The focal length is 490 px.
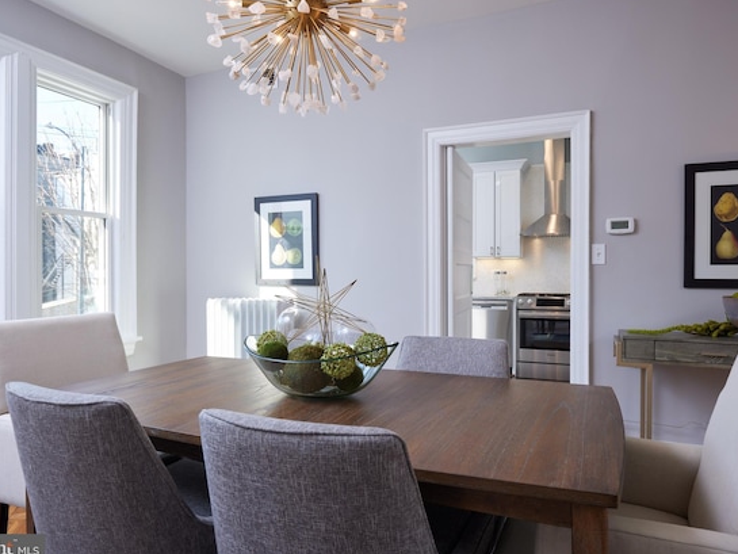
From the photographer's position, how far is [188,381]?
173 cm

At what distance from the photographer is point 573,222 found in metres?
2.85

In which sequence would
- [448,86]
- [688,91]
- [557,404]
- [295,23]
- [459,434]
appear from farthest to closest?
[448,86] → [688,91] → [295,23] → [557,404] → [459,434]

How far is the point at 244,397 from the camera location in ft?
4.88

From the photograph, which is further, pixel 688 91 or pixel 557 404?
pixel 688 91

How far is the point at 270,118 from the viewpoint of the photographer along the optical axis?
3.72 metres

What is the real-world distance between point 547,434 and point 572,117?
7.53 ft

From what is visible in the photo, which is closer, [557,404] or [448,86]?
[557,404]

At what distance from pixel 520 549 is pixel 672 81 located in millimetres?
2629

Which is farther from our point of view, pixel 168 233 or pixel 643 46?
pixel 168 233

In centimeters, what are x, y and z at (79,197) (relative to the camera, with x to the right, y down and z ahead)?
(-193, -53, 334)

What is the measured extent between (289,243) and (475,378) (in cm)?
228

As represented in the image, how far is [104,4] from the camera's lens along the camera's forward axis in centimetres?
297

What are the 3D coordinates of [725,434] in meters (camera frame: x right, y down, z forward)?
(0.84, 0.37, 1.13)

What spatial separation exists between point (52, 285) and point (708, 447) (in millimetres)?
3469

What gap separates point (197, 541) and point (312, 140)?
9.59ft

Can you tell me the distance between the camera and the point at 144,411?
136 centimetres

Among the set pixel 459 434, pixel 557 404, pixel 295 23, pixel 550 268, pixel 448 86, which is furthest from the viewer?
pixel 550 268

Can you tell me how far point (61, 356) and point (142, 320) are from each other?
174 cm

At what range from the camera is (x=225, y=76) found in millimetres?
3876

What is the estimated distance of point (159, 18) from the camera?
123 inches

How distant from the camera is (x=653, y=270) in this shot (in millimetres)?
2698

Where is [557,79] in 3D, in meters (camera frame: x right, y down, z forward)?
(1.12, -1.17, 2.88)
